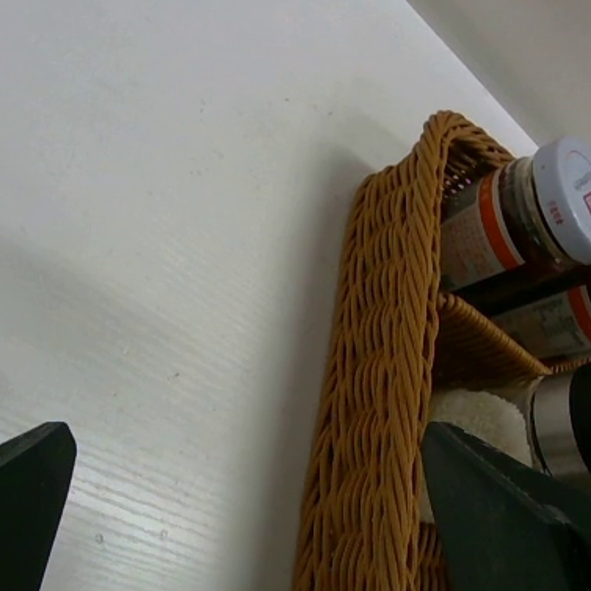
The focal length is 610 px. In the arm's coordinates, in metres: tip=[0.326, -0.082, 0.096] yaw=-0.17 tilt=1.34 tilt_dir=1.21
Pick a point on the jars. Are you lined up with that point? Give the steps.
Jars: pixel (551, 204)
Going straight down, the gripper lands at: (97, 491)
Error right in the picture ≈ 0.153 m
Error up in the picture ≈ 0.131 m
Picture right, in the arm's axes = (cos(yaw), sin(yaw)) = (cos(-0.17), sin(-0.17)) = (0.986, -0.169)
Picture up, in the arm's axes = (-sin(yaw), cos(yaw)) = (0.169, 0.986)
Move = error right * picture right + error up * picture up = 0.153 * (0.986, -0.169) + 0.131 * (0.169, 0.986) = (0.173, 0.103) m
New position = tip + move = (0.326, -0.082) + (0.173, 0.103) = (0.499, 0.021) m
Distance to move = sqrt(0.173^2 + 0.103^2) = 0.201 m
Lined up (within 0.02 m)? 0.201 >= 0.02, so no
